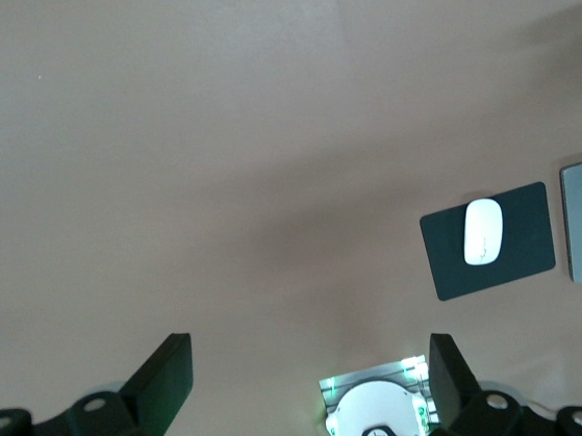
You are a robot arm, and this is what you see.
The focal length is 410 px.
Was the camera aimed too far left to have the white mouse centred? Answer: Yes.
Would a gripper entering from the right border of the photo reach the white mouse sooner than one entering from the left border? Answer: Yes.
